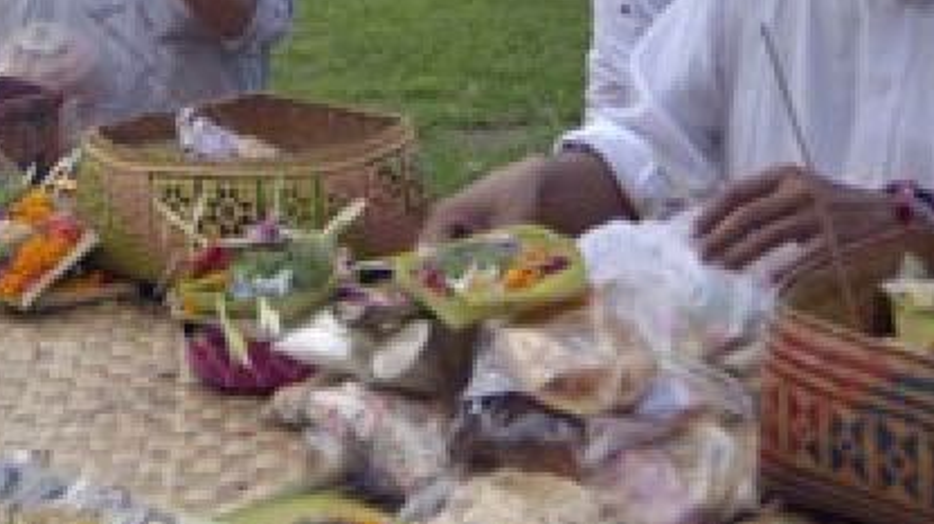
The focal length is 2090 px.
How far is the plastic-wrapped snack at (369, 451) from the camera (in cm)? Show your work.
Edge pixels: (267, 409), (447, 466)
Real size ≈ 20.0 cm
Size in pixels = √((447 - 267)² + (466 - 409)²) = 189 px
Distance from the camera = focal length · real size / size in pixels = 2090 · 20.0 / 189 = 221.2 cm
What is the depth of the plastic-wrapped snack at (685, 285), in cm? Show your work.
Edge pixels: (586, 234), (749, 358)
Real size ≈ 22.6 cm
Size in pixels = √((749 - 586)² + (358 - 234)²) = 205 px
Distance from the camera = focal length · real size / size in pixels = 2090 · 22.6 / 205 = 230.4 cm
